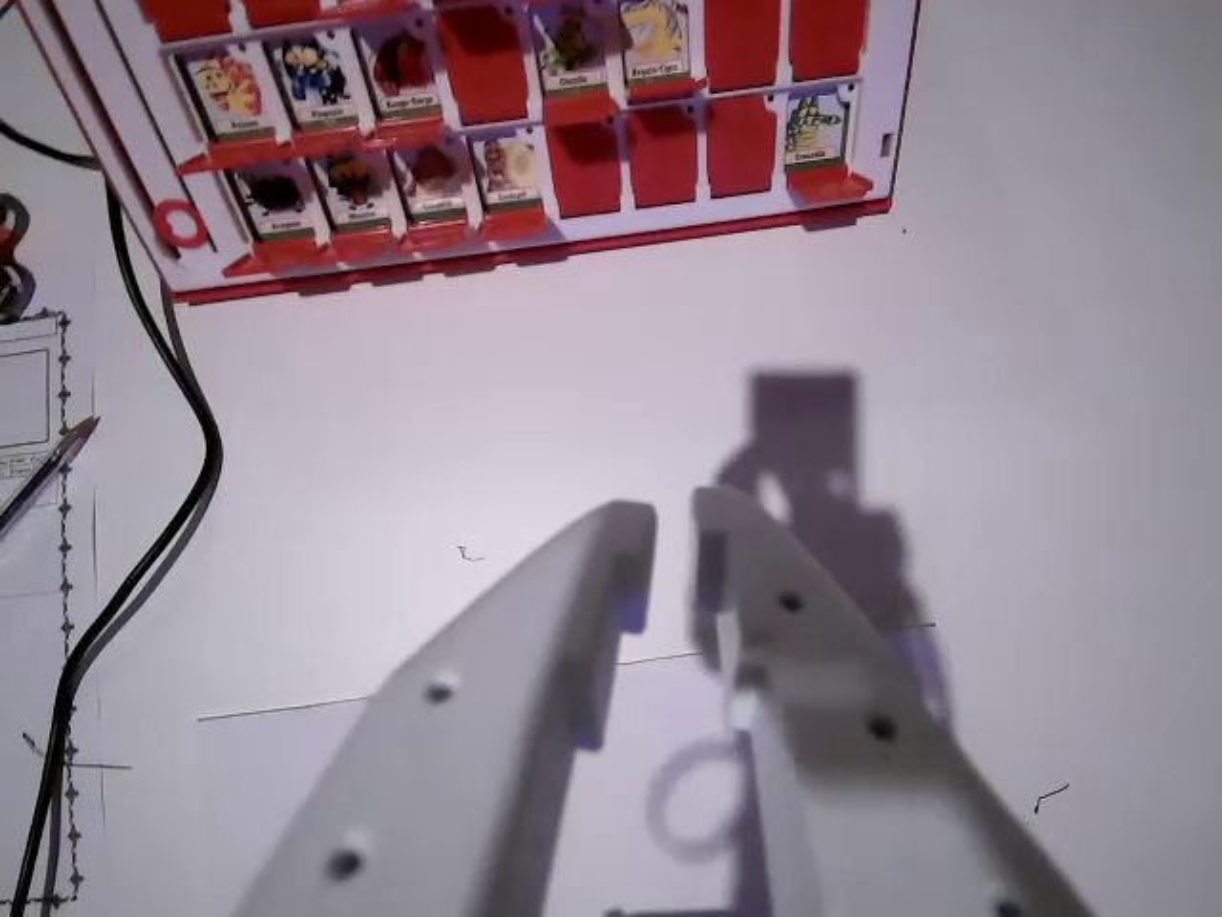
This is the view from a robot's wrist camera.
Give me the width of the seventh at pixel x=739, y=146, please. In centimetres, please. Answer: Something like 3 centimetres.
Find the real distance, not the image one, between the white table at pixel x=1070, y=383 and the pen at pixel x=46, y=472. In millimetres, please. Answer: Somewhere around 433 millimetres.
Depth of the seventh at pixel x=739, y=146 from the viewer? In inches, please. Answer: It's 10 inches away.
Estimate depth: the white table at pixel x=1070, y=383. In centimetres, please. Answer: 28 centimetres, roughly.
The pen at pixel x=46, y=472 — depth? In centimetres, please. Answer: Roughly 28 centimetres.
